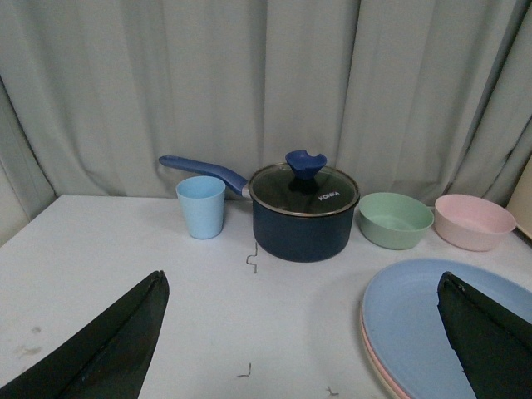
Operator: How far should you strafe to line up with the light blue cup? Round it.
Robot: About 10 cm to the left, I think.
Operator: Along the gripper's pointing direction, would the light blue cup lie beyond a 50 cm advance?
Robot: no
